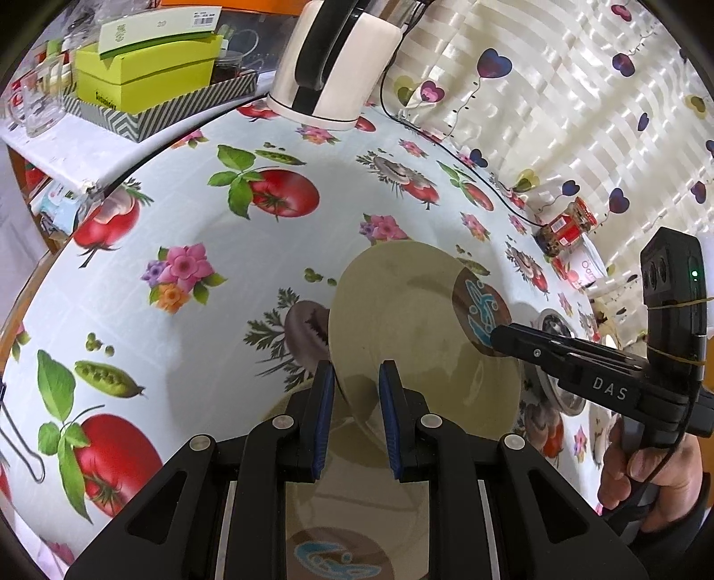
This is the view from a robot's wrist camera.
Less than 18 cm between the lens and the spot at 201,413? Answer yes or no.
yes
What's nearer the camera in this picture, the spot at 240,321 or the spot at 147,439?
spot at 147,439
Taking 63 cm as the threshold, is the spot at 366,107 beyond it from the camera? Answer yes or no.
no
